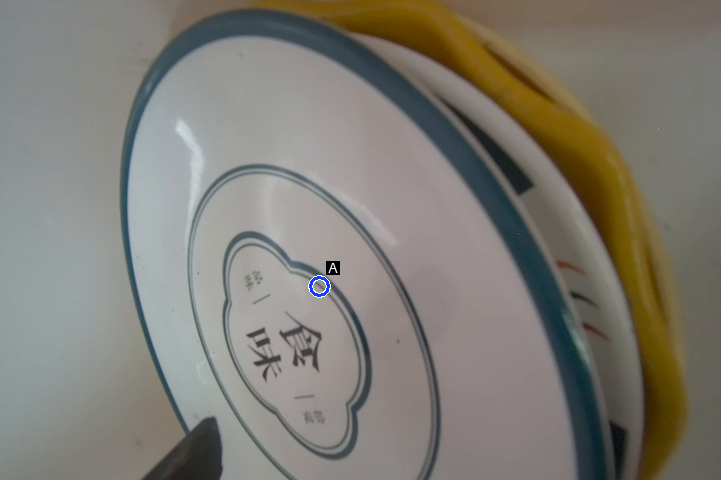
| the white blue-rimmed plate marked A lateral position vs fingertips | Left by 1 centimetre |
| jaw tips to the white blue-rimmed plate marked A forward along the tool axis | 2 centimetres |
